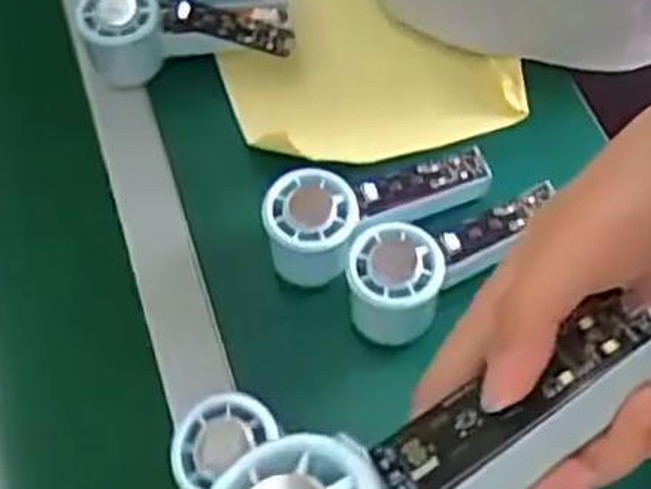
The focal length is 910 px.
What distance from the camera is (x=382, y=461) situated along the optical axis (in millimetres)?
271

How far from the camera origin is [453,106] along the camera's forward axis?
2.197ft

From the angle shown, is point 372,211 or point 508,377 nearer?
point 508,377

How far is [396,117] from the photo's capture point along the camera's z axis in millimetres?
668

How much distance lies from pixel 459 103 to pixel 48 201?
31.62 inches

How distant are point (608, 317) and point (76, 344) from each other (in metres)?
1.251

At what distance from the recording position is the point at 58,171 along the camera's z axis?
1.284 metres

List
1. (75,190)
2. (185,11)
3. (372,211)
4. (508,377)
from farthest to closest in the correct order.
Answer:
(75,190) > (185,11) > (372,211) > (508,377)

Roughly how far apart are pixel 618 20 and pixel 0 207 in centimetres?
93.1

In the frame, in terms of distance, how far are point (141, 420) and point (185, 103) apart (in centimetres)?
92.0

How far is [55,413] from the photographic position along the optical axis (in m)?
1.447

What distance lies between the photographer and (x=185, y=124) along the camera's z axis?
0.713 meters

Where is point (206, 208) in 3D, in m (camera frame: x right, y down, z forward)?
(-0.095, -0.030, 0.745)

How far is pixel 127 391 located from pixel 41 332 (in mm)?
183

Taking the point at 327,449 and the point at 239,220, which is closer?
the point at 327,449

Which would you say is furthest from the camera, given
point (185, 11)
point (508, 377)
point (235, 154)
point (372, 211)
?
point (235, 154)

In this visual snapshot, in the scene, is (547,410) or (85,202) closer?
(547,410)

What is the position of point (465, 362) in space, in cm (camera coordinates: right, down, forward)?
(4.4, 3.7, 28.9)

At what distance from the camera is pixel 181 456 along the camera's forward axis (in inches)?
19.84

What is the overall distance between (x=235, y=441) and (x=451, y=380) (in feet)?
0.775

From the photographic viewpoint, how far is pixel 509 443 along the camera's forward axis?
0.262m

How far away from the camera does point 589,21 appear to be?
0.611m

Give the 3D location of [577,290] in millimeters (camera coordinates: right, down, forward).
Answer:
(74, 14, 264)
